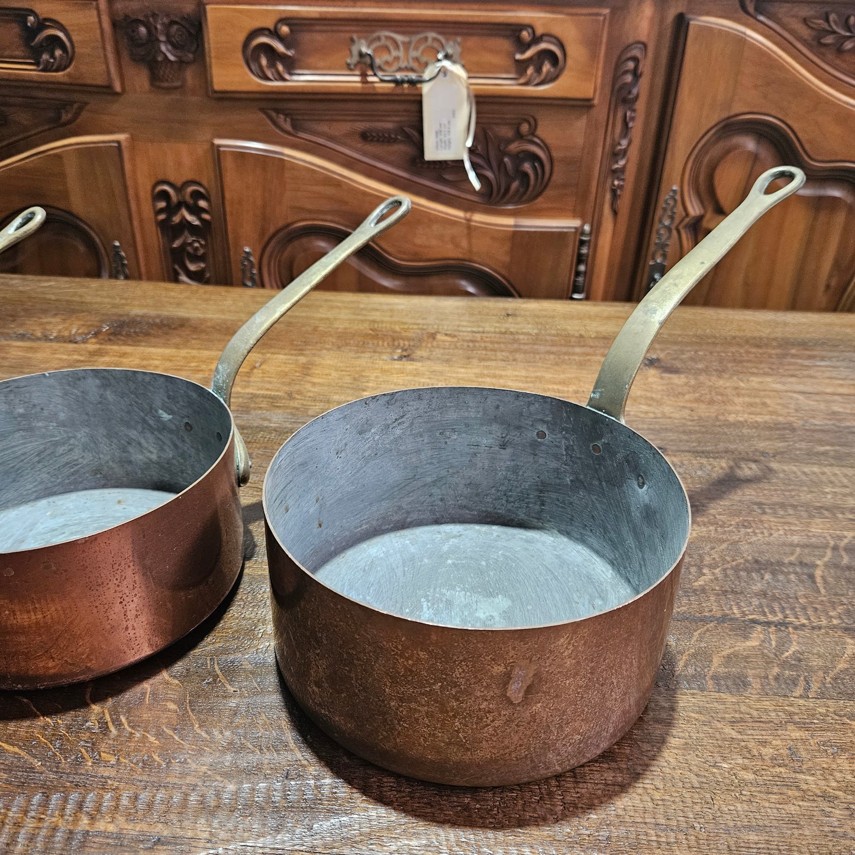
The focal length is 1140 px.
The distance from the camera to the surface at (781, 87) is 121 centimeters.
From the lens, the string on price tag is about 121 centimeters away.
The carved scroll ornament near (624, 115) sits 122 centimeters from the camera.
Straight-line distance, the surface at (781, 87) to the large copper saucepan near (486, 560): 83 centimeters.
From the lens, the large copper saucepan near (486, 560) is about 60 centimeters away.
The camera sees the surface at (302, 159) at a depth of 125 centimeters.
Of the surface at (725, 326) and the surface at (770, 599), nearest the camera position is the surface at (770, 599).
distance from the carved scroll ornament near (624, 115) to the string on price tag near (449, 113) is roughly 19 centimeters
